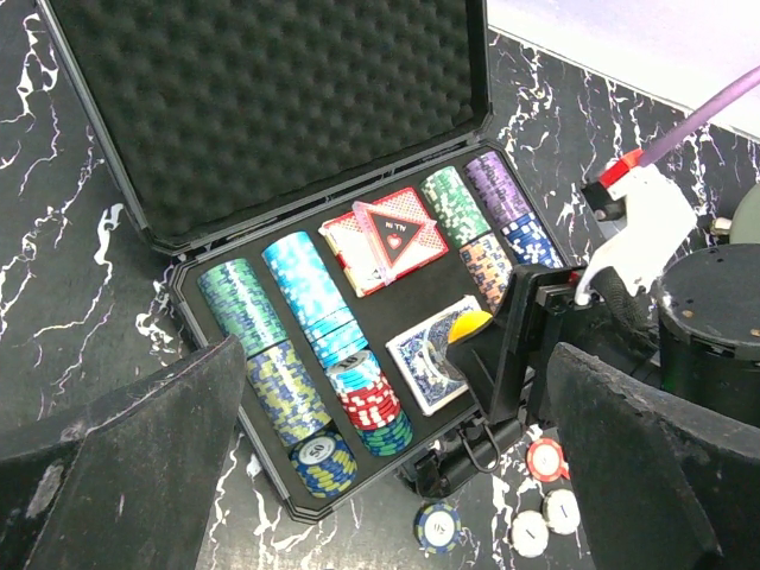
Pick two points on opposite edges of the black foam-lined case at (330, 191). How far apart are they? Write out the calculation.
Physical size ~ 30.2 cm
Opposite edges: (182, 258), (486, 122)
Apparent size = sqrt((486 - 182)**2 + (258 - 122)**2) = 333 px
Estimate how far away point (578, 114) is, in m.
0.632
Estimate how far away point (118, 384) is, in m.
0.379
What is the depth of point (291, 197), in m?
0.410
